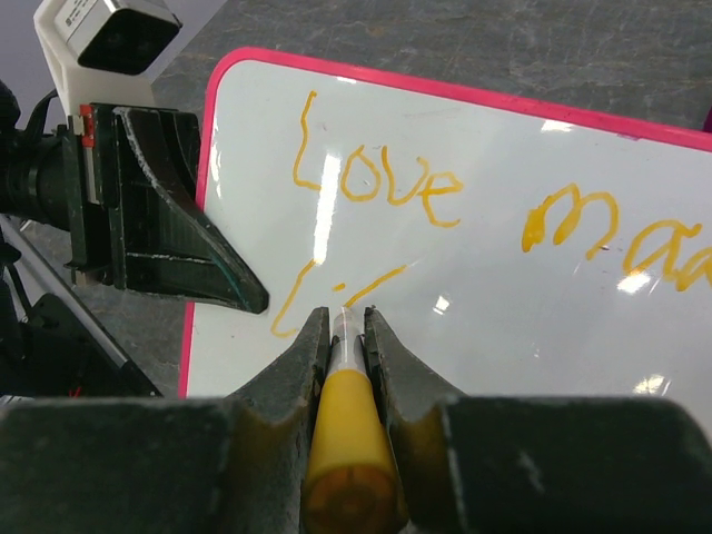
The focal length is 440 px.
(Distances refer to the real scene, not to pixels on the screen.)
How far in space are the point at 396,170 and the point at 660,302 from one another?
0.380 feet

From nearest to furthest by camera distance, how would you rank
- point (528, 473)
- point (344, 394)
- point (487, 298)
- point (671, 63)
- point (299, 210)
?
point (528, 473) < point (344, 394) < point (487, 298) < point (299, 210) < point (671, 63)

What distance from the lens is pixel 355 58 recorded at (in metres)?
0.485

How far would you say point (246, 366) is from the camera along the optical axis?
9.94 inches

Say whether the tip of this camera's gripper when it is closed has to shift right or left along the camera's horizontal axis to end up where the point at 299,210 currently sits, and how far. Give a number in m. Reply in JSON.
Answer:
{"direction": "left", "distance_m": 0.025}

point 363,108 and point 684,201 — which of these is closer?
point 684,201

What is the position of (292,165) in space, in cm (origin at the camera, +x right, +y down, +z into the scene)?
(-3.0, -5.0, 21.3)

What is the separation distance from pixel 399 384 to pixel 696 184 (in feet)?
0.456

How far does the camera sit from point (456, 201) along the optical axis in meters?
0.186

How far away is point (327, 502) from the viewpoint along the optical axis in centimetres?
6.5

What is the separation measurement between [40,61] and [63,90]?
1.466 ft

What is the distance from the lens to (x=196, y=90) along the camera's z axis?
551mm

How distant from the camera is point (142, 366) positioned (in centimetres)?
40.9

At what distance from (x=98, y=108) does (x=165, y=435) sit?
0.226m

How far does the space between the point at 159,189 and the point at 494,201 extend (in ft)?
0.542

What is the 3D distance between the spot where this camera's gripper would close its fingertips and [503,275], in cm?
7.5

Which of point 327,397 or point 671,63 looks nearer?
point 327,397

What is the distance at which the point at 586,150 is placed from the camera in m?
0.162

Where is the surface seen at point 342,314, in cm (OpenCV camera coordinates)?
(-0.6, 2.3, 21.4)

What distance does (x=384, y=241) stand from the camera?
203 mm

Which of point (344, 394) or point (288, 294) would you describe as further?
point (288, 294)

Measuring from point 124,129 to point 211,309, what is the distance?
10.7 cm

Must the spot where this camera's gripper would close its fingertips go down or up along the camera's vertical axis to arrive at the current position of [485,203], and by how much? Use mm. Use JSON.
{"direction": "up", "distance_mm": 45}

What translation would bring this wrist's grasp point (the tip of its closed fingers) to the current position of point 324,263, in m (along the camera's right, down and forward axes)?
(-0.013, -0.021, 0.069)

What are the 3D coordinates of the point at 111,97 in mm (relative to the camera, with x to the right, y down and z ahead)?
(-129, -91, 230)

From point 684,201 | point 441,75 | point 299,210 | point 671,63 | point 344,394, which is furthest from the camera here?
point 441,75

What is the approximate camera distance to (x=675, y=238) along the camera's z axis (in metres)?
0.156
